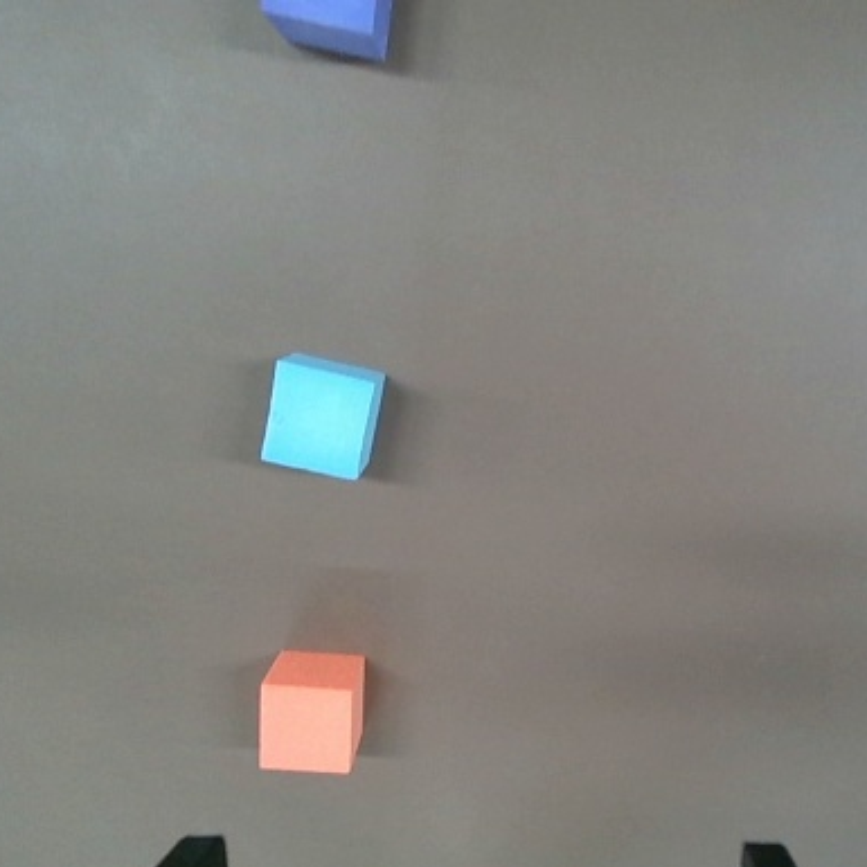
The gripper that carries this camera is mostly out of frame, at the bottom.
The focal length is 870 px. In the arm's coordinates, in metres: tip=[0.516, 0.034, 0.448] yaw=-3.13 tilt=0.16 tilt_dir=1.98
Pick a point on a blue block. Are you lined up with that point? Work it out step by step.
Blue block: at (323, 399)
Where the gripper would land: (487, 460)
Error right in the image ~ -0.096 m
Error up in the image ~ 0.050 m
Image right, in the arm's axes = (cos(yaw), sin(yaw)) = (cos(-3.13), sin(-3.13)) = (-1.000, -0.012)
Image up, in the arm's axes = (-sin(yaw), cos(yaw)) = (0.012, -1.000)
Move = error right * image right + error up * image up = -0.096 * (-1.000, -0.012) + 0.050 * (0.012, -1.000) = (0.097, -0.049) m
New position = tip + move = (0.516, 0.034) + (0.097, -0.049) = (0.613, -0.015) m
Distance to move = sqrt(0.097**2 + (-0.049)**2) = 0.109 m
Lined up (within 0.02 m)? 0.109 >= 0.02, so no
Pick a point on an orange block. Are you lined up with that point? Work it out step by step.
Orange block: at (311, 692)
Where the gripper would land: (487, 460)
Error right in the image ~ -0.122 m
Error up in the image ~ -0.144 m
Image right, in the arm's axes = (cos(yaw), sin(yaw)) = (cos(-3.13), sin(-3.13)) = (-1.000, -0.012)
Image up, in the arm's axes = (-sin(yaw), cos(yaw)) = (0.012, -1.000)
Move = error right * image right + error up * image up = -0.122 * (-1.000, -0.012) + (-0.144) * (0.012, -1.000) = (0.120, 0.145) m
New position = tip + move = (0.516, 0.034) + (0.120, 0.145) = (0.636, 0.179) m
Distance to move = sqrt(0.120**2 + 0.145**2) = 0.188 m
Lined up (within 0.02 m)? 0.188 >= 0.02, so no
